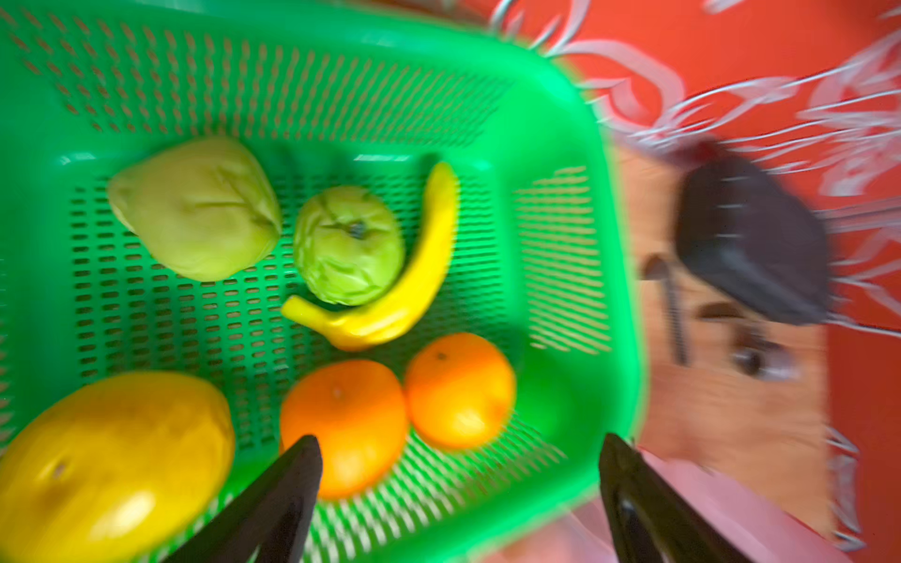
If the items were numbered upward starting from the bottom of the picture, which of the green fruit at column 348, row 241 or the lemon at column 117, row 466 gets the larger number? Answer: The green fruit.
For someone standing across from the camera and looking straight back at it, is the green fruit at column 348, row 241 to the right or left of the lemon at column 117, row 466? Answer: Left.
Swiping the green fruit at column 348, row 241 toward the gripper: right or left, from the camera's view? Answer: Right.
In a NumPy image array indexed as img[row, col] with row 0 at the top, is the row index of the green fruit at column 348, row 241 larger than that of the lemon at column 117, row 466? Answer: No.
